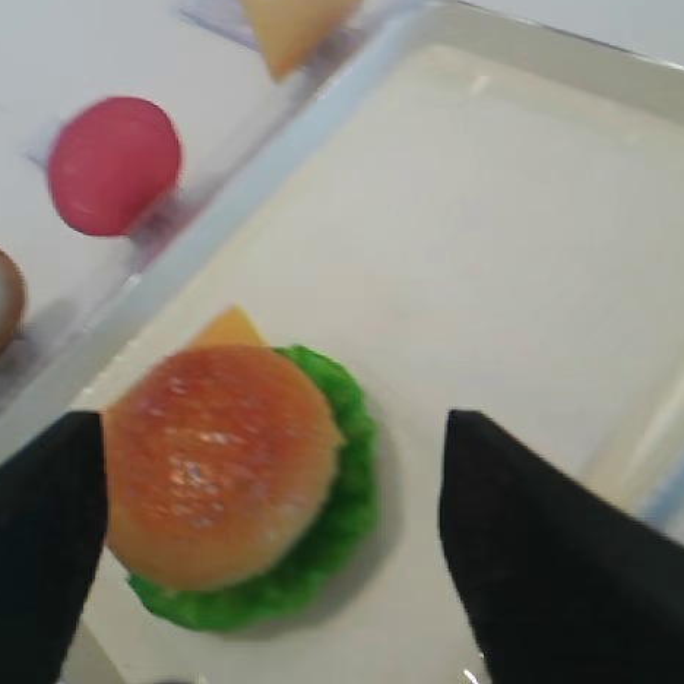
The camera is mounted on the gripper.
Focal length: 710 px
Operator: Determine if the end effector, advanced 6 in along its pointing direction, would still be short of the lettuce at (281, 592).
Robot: No.
